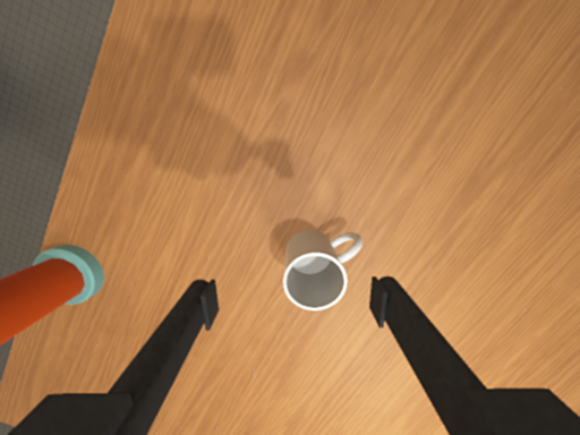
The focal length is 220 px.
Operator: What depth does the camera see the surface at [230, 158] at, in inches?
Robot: 11.8in.
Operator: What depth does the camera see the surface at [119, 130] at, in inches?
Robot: 11.5in.
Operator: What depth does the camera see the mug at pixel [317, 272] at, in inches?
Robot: 13.1in.
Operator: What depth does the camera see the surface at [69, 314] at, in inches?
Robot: 14.2in.
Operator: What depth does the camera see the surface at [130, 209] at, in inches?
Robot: 12.5in.
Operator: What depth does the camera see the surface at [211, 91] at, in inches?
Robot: 11.0in.
